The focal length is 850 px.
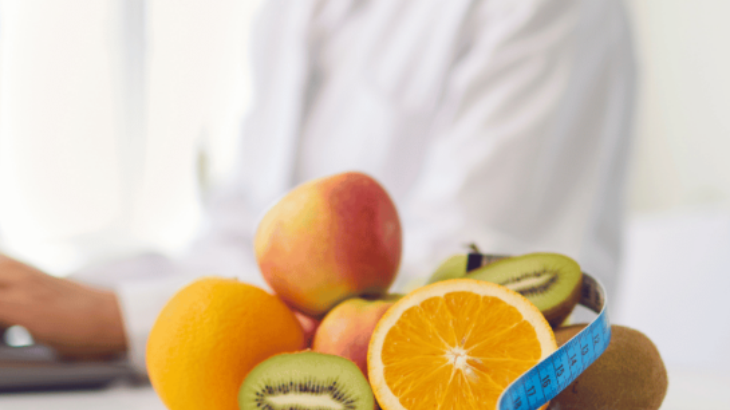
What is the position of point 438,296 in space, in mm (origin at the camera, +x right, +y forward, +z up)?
(37, 449, -47)

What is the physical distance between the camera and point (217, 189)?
1.57m

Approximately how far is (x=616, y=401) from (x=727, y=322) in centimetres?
188

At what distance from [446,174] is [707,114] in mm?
2514

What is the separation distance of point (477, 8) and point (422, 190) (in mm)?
301

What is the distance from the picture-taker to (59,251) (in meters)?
2.56

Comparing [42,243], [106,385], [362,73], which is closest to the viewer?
[106,385]

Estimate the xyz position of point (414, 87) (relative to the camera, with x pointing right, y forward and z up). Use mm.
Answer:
(75, 1336, 182)

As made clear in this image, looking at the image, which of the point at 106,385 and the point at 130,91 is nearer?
the point at 106,385

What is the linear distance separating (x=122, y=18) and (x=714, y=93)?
2.18m

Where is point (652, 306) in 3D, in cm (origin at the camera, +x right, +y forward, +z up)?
(74, 232, -26)

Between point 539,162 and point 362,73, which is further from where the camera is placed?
point 362,73

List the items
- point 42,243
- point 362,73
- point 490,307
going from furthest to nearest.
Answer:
1. point 42,243
2. point 362,73
3. point 490,307

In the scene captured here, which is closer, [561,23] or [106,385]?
[106,385]

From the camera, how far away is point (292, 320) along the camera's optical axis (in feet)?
1.71

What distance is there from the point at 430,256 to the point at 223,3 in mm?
2237

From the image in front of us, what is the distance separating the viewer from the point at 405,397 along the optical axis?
17.6 inches

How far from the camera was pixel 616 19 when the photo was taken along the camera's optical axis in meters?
1.29

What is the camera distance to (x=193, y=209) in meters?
2.93

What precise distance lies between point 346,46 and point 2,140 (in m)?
1.45

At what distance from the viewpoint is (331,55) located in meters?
1.46

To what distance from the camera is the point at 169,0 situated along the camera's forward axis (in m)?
2.90

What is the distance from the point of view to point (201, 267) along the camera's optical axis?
4.08 ft
